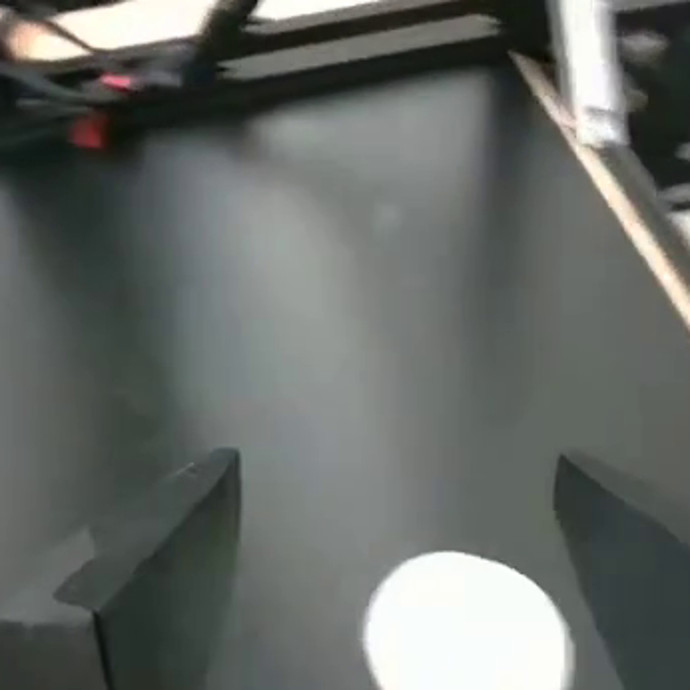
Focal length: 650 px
### Ignoring left-right and up-down, how far ahead of the fingers along the tool axis is the white cap?
35 millimeters from the fingertips.

### Camera frame question: should the TCP go up or down to point at the white cap?
It has to go down to point at the white cap.

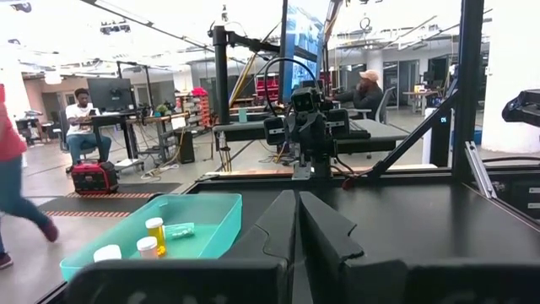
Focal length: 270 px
### Ignoring left-right and up-down, how far ahead of the fingers along the tool axis is the small bottle at x=156, y=229?
278 millimeters from the fingertips.

### Camera frame question: should the TCP go up or down to point at the small bottle at x=156, y=229?
It has to go down to point at the small bottle at x=156, y=229.

